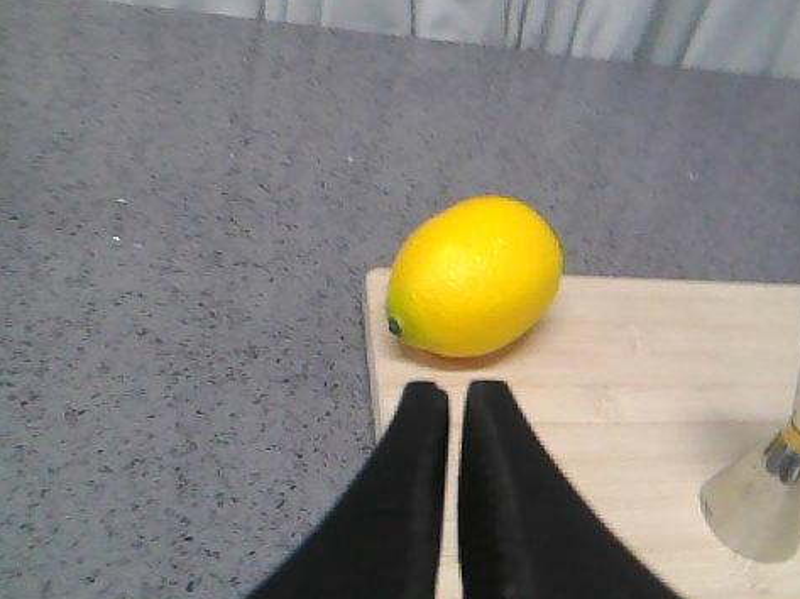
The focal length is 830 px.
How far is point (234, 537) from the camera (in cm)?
31.0
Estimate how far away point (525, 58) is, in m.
0.712
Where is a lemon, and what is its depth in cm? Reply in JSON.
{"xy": [476, 278], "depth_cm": 34.5}
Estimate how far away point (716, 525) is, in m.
0.336
